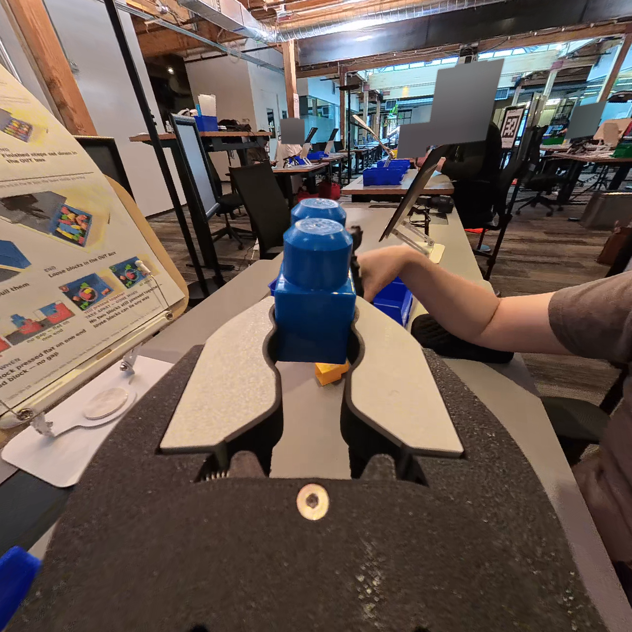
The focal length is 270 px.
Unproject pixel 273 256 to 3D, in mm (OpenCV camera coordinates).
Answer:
(-211, -297, 1325)

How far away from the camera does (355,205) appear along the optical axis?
6.010ft

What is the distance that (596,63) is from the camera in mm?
4917

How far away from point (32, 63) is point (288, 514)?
3403 millimetres

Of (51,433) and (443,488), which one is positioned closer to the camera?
(443,488)

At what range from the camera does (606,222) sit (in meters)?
3.165

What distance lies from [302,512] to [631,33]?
330.34 inches

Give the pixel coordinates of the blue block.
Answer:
(314, 307)

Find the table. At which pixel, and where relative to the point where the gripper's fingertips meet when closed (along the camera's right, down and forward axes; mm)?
(307, 427), offset (-11, 175, 253)

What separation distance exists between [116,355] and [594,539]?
58.2cm

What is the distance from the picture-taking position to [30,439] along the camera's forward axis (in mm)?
395

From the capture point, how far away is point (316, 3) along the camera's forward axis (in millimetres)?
4384

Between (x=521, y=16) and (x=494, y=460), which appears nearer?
(x=494, y=460)

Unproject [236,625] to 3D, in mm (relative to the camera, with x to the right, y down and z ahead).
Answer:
(-11, 43, 37)

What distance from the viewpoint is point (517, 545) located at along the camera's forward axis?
48 millimetres

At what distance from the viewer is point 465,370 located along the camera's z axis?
485 mm

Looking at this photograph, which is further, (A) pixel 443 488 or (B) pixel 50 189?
(B) pixel 50 189

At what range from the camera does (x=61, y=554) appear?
4.5 centimetres

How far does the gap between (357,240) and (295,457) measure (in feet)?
1.036
